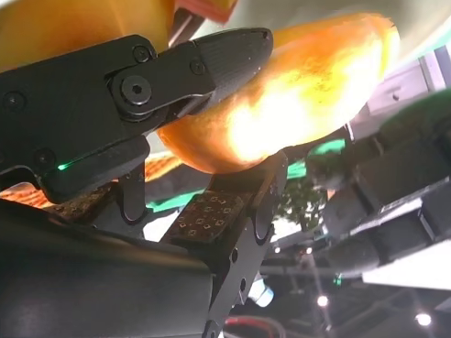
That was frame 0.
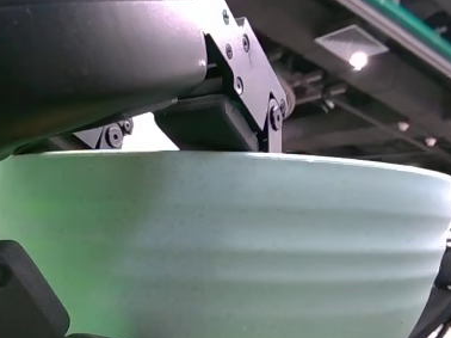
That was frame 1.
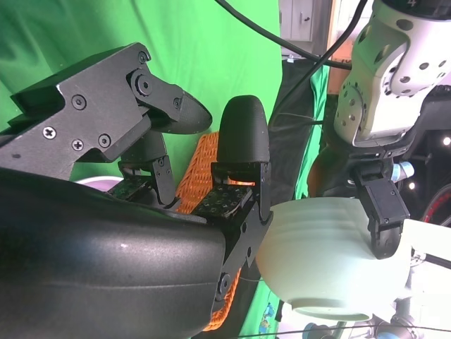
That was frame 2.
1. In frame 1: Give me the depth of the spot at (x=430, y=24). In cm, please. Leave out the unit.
411
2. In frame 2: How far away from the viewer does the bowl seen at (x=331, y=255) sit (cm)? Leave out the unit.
26
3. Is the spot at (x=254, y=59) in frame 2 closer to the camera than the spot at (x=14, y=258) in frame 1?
No
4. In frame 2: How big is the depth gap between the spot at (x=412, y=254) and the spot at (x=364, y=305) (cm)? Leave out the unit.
55
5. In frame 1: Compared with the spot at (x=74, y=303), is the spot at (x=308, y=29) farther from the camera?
Yes
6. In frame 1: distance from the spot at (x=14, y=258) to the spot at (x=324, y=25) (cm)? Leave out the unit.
460
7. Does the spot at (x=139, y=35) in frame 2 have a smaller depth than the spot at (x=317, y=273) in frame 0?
Yes
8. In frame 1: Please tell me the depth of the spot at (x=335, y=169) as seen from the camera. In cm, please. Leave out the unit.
14
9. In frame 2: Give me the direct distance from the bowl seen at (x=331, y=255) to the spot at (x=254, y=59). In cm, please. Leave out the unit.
46
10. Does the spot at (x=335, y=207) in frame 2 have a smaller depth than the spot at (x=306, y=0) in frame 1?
Yes
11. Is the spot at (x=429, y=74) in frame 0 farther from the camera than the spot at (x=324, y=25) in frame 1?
No
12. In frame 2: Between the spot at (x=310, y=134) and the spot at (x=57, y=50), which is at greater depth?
spot at (x=310, y=134)
